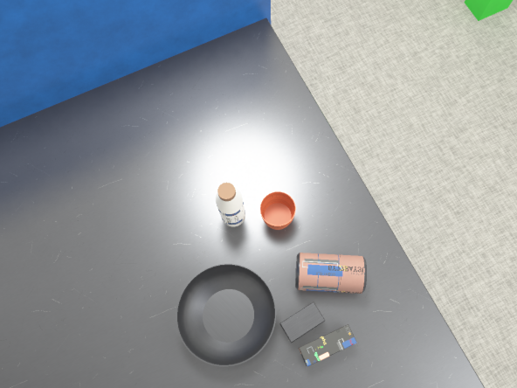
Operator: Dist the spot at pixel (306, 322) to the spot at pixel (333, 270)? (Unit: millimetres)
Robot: 102
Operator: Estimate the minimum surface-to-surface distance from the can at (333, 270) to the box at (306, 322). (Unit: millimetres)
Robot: 19
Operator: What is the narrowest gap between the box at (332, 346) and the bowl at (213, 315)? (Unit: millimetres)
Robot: 51
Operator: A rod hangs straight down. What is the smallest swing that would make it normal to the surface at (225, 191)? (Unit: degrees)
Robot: 0
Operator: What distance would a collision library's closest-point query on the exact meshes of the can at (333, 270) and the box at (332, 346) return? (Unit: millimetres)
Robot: 53
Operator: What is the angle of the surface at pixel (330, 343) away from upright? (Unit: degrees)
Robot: 90
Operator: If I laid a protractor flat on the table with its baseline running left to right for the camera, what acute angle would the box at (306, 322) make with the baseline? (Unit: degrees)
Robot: 31
